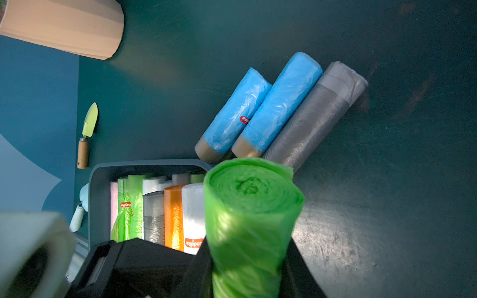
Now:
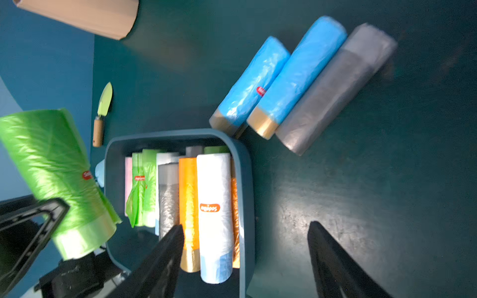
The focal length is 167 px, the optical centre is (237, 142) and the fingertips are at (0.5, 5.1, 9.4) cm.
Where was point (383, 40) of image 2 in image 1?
[355, 77]
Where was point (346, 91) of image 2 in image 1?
[324, 124]
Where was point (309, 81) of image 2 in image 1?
[290, 113]
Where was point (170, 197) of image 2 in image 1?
[155, 230]
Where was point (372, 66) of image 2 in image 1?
[347, 101]
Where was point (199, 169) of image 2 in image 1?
[184, 202]
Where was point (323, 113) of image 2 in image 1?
[303, 145]
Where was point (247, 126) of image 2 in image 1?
[231, 154]
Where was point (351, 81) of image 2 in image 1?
[328, 115]
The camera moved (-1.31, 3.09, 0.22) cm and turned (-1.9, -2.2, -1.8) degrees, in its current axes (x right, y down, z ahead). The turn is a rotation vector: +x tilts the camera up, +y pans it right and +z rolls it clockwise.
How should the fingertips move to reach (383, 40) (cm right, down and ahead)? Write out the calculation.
Same point in image 1: (355, 77)
Lens distortion: small, but non-square pixels can throw off triangulation
Estimated depth: about 17.0 cm
Right of the camera: about 14.9 cm
Down from the camera: about -9.7 cm
From the fingertips = (right, down, depth) - fingertips = (14.9, -9.7, 17.0) - (0.5, 5.1, 9.4) = (14.4, -14.8, 7.6) cm
Would the fingertips close on that exact spot? no
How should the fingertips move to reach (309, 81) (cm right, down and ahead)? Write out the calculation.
Same point in image 1: (290, 113)
Lens distortion: small, but non-square pixels can throw off triangulation
Estimated depth: about 21.3 cm
Right of the camera: about 9.2 cm
Down from the camera: about -7.2 cm
From the fingertips = (right, down, depth) - fingertips = (9.2, -7.2, 21.3) - (0.5, 5.1, 9.4) = (8.7, -12.3, 11.9) cm
Would the fingertips close on that exact spot? no
